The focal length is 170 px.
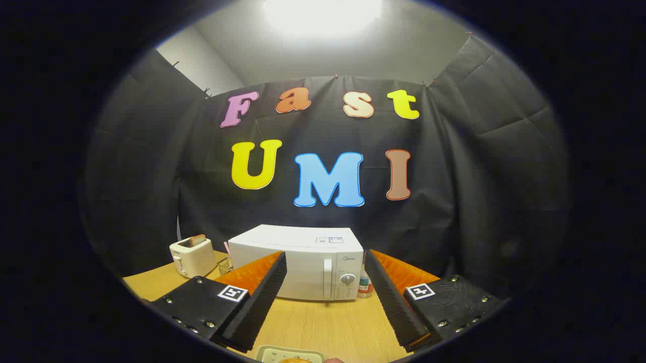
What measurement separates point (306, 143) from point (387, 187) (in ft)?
1.59

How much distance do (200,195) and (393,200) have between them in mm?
1094

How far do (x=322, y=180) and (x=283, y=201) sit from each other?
22.8 centimetres

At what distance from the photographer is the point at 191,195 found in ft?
2.55

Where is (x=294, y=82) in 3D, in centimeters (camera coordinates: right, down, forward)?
(-22.5, -82.2, 89.3)

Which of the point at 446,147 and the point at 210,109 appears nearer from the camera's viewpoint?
the point at 446,147

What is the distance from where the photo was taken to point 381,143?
79.7 centimetres

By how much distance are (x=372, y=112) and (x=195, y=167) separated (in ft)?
3.77

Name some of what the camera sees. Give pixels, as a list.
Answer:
- wooden table (323, 322)

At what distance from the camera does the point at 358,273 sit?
39.3cm

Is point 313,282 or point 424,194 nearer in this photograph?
point 313,282

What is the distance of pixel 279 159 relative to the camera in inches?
32.46

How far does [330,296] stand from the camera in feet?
1.28

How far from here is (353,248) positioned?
15.95 inches

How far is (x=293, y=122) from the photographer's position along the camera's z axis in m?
0.85

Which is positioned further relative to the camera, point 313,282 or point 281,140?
point 281,140

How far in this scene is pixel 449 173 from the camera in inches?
27.32

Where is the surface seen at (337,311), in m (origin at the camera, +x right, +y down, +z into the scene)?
(0.029, 0.423, 0.356)
